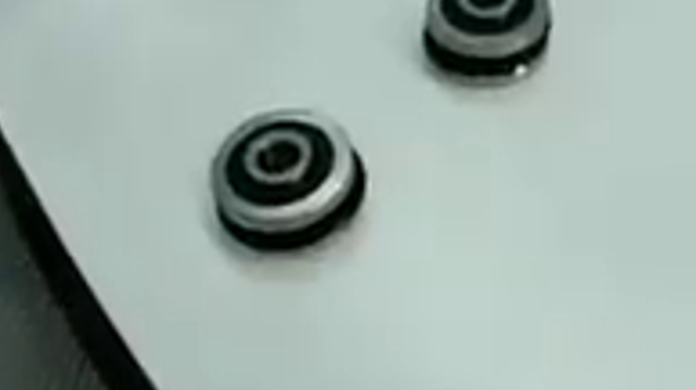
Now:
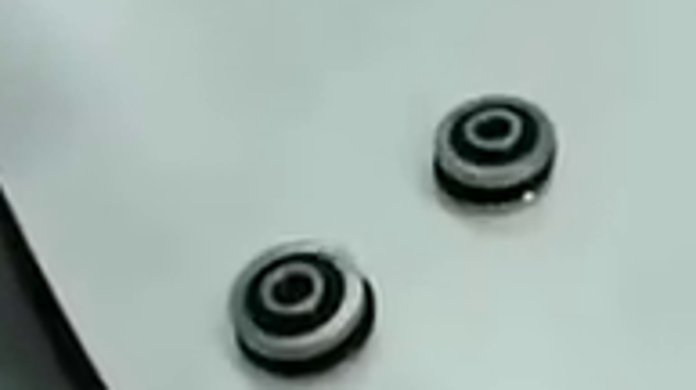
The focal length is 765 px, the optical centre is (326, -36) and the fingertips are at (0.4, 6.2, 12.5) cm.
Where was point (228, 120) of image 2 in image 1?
out of view
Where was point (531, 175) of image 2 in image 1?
[525, 47]
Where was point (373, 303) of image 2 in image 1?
[363, 174]
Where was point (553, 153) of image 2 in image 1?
[547, 26]
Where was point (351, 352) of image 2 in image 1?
[339, 223]
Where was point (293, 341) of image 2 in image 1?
[277, 211]
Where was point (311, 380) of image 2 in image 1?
[297, 254]
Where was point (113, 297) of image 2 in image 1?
[88, 170]
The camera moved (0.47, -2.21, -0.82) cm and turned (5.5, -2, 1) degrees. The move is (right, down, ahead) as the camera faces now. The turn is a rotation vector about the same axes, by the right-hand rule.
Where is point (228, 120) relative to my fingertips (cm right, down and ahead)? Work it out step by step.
In image 1: out of view, so can't triangulate
Depth by eye: about 31.7 cm
Right of the camera = (x - centre x) * depth / focal length = (228 - 326) * 31.7 / 765 = -4.1 cm
Down from the camera = (y - centre y) * depth / focal length = (120 - (-36)) * 31.7 / 765 = 6.5 cm
Offset = (right, down, depth) - fingertips = (-4.1, 6.5, 31.7) - (0.4, 6.2, 12.5) = (-4.5, 0.3, 19.2) cm
Is that point where the fingertips would close? no
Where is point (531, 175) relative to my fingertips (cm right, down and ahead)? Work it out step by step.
In image 1: (525, 47)
Lens distortion: too large to triangulate
Depth by eye: about 23.8 cm
Right of the camera: about 6.8 cm
Down from the camera: about 6.9 cm
Offset = (right, down, depth) - fingertips = (6.8, 6.9, 23.8) - (0.4, 6.2, 12.5) = (6.4, 0.7, 11.3) cm
Is that point where the fingertips would close? no
